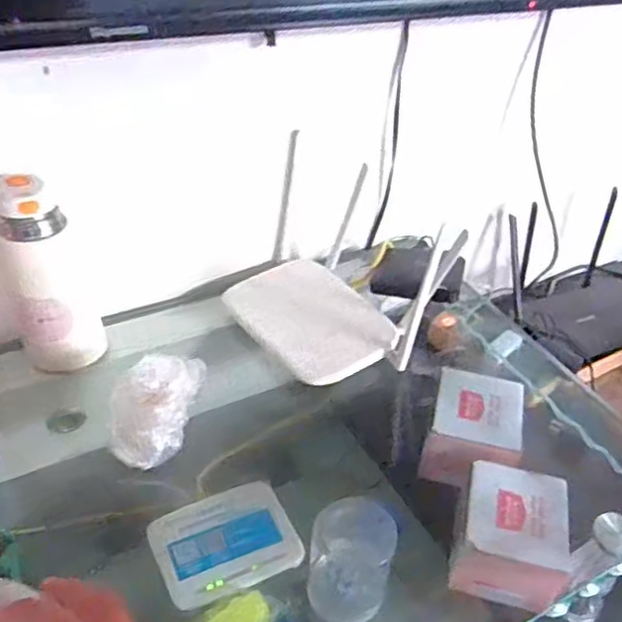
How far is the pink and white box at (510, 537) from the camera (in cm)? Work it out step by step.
Edge pixels: (510, 466), (510, 606)
Real size ≈ 15.1 cm
Size in pixels = 606 - 466 = 140 px
Focal length ≈ 630 px
Distance = focal length · real size / size in pixels = 630 · 15.1 / 140 = 68.0 cm
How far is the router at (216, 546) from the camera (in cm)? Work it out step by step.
Edge pixels: (159, 570), (289, 518)
Real size ≈ 15.7 cm
Size in pixels = √((289 - 159)² + (570 - 518)²) = 140 px
Distance = focal length · real size / size in pixels = 630 · 15.7 / 140 = 70.7 cm
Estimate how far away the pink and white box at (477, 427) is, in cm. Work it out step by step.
Edge pixels: (485, 374), (460, 487)
Real size ≈ 14.2 cm
Size in pixels = √((485 - 460)² + (487 - 374)²) = 116 px
Distance = focal length · real size / size in pixels = 630 · 14.2 / 116 = 77.1 cm
